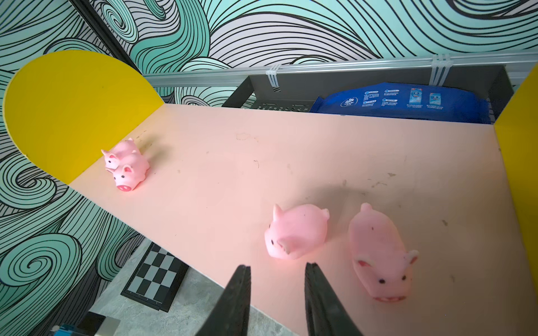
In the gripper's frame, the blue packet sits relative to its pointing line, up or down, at five centimetres up.
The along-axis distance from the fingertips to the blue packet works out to twenty-one centimetres.
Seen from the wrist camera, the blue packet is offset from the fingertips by eighteen centimetres to the right.
